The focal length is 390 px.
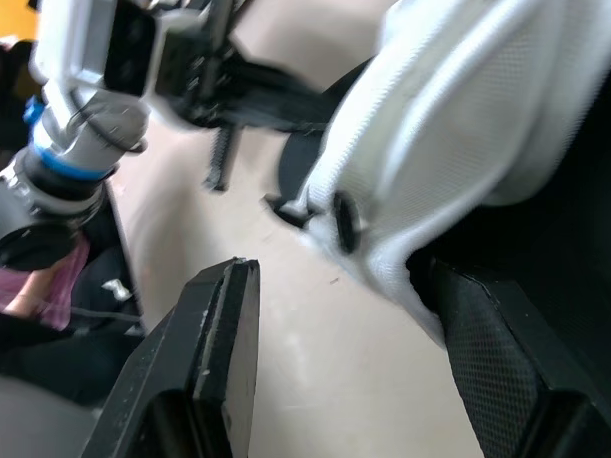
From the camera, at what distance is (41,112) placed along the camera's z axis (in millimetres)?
270

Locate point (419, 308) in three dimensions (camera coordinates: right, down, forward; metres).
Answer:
(0.027, 0.019, 0.091)

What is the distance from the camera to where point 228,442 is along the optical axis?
0.060 metres

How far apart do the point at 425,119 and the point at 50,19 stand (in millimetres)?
159

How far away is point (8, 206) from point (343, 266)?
12.94 inches

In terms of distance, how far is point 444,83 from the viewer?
2.90 inches

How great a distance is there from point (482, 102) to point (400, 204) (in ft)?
0.083

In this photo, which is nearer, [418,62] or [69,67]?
[418,62]

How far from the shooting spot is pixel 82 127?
262 millimetres

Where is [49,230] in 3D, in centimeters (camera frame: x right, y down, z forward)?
(-21.5, 0.1, 32.7)

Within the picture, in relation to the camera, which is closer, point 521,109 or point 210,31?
point 521,109

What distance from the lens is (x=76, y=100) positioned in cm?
25.0

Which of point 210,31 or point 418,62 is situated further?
point 210,31

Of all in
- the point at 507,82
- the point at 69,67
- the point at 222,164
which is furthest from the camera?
the point at 222,164

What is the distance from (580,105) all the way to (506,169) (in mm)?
19

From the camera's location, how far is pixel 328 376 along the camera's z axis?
17.1 centimetres

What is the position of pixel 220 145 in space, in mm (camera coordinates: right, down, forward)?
(-48, -47, 223)

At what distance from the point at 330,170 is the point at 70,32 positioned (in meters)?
0.136

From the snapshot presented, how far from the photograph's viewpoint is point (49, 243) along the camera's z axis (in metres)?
0.338

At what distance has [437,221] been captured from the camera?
84 mm

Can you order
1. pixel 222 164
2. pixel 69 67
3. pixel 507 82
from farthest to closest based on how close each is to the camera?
1. pixel 222 164
2. pixel 69 67
3. pixel 507 82

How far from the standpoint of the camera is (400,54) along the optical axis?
77 millimetres
